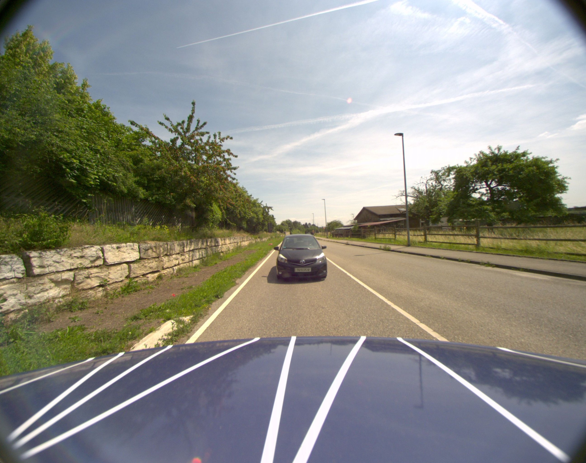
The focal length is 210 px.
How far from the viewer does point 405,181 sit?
1459cm

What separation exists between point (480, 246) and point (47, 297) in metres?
16.0

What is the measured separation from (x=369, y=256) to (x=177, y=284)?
1022 centimetres

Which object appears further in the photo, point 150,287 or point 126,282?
point 150,287

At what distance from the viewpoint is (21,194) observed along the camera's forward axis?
529cm

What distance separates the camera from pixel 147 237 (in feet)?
25.6

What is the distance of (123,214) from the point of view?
336 inches

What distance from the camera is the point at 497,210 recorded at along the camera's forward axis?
16.5 meters

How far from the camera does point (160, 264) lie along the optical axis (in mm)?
7473

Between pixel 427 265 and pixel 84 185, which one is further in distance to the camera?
pixel 427 265

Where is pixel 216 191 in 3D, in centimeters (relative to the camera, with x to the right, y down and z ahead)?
(-438, -235, 1157)

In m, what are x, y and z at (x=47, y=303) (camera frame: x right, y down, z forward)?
(-4.75, 1.35, 3.96)

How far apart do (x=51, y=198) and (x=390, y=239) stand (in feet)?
68.2

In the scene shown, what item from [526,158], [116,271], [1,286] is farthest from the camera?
[526,158]

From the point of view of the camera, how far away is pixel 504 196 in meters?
17.1

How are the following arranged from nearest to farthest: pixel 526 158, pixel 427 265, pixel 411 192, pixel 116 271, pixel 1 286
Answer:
pixel 1 286 → pixel 116 271 → pixel 427 265 → pixel 526 158 → pixel 411 192

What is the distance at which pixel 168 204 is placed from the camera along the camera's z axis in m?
10.4

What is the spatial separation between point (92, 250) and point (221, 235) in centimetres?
1072

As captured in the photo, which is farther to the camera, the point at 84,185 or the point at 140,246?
the point at 140,246

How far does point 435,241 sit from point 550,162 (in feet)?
39.2

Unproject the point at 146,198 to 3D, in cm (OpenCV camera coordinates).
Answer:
(-677, -162, 943)

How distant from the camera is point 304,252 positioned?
7423 millimetres

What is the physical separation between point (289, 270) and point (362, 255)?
7894mm
